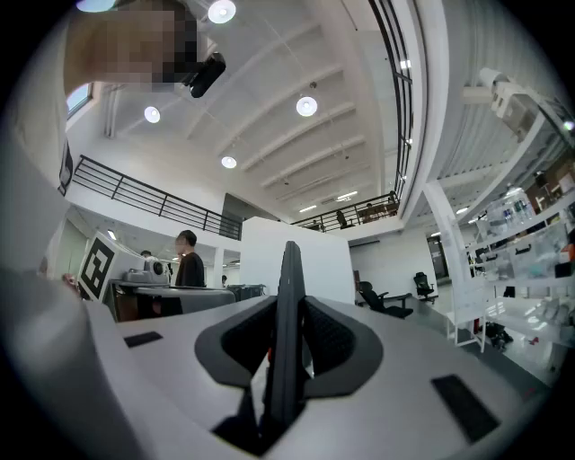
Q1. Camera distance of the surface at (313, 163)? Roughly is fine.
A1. Roughly 5.6 meters.

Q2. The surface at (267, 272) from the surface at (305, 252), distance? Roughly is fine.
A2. Roughly 1.4 meters.

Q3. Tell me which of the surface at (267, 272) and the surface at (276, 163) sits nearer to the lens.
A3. The surface at (267, 272).

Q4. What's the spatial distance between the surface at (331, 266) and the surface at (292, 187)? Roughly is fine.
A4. Roughly 5.2 meters.

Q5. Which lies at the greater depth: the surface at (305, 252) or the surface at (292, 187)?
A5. The surface at (292, 187).

